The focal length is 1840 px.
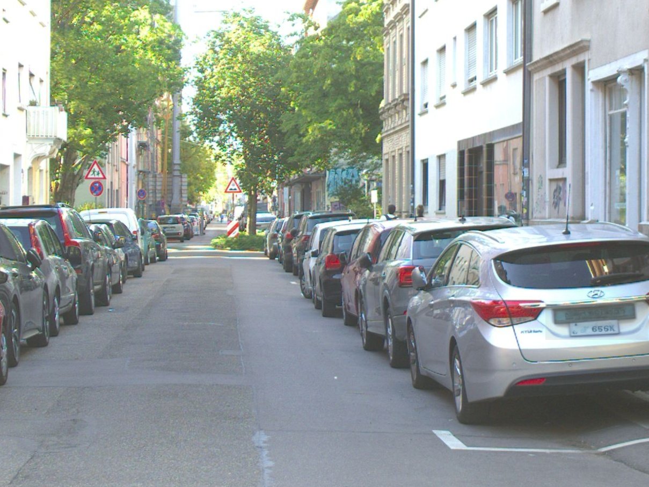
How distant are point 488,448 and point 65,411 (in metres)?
3.74

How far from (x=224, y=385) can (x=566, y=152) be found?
51.3ft

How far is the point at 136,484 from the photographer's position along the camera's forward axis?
34.8 ft

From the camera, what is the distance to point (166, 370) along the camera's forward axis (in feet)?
59.9

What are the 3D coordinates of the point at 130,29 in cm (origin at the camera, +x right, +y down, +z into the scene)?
(-805, -883, 7624)

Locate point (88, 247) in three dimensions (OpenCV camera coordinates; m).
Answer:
(-3.33, 0.06, 25.89)

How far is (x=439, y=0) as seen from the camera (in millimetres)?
51713

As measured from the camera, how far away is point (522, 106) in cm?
3579

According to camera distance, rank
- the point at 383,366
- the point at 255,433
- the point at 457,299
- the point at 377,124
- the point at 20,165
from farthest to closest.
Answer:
the point at 377,124, the point at 20,165, the point at 383,366, the point at 457,299, the point at 255,433

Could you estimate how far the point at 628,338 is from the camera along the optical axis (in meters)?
13.3

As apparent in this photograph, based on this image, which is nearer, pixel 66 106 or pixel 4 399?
pixel 4 399

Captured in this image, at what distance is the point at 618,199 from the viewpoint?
89.9 feet

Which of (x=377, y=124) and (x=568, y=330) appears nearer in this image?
(x=568, y=330)

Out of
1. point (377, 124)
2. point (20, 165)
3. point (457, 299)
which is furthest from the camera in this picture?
point (377, 124)

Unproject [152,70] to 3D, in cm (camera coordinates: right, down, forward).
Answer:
(-676, -677, 7210)

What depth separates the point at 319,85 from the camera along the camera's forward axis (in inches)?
3040

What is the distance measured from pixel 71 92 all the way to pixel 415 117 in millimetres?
20293

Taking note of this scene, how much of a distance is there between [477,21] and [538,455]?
30996mm

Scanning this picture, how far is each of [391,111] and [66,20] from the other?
12.6 metres

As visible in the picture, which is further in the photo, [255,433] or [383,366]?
[383,366]

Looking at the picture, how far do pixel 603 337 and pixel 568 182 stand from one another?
1799 centimetres

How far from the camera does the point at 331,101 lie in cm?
6921

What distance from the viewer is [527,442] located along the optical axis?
13339mm
